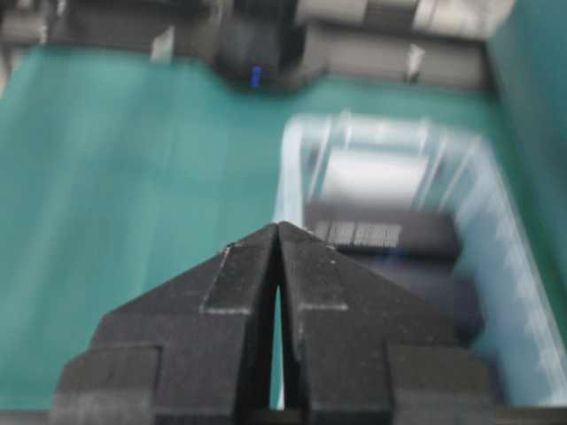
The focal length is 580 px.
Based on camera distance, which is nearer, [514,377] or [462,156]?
[514,377]

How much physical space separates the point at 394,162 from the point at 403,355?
1.573ft

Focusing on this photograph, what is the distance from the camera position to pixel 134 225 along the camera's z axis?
2.042ft

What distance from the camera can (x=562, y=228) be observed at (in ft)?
2.128

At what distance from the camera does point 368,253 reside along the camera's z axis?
494 millimetres

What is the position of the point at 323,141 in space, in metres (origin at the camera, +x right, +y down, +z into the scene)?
(0.040, -0.072, 0.531)

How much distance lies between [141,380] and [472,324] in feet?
1.361

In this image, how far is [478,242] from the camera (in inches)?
19.92

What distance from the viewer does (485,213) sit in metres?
0.501

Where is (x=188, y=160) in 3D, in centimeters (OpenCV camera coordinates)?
(-11.1, -7.1, 69.8)

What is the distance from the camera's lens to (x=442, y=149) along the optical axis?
531 millimetres

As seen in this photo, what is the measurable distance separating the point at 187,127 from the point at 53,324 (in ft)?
1.019

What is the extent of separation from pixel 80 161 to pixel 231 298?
62.5cm

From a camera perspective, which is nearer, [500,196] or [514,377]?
[514,377]

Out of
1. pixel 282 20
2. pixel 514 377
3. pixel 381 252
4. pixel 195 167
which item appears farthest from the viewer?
pixel 282 20

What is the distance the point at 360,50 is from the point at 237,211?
0.402m

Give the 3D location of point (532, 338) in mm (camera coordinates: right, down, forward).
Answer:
(182, 86, 417)

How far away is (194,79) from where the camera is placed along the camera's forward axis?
31.72 inches

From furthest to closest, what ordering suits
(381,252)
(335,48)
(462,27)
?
(462,27), (335,48), (381,252)

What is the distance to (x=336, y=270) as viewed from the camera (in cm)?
11.2

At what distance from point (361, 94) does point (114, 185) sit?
0.379m

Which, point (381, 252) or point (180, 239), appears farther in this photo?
point (180, 239)

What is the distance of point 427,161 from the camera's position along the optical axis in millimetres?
542
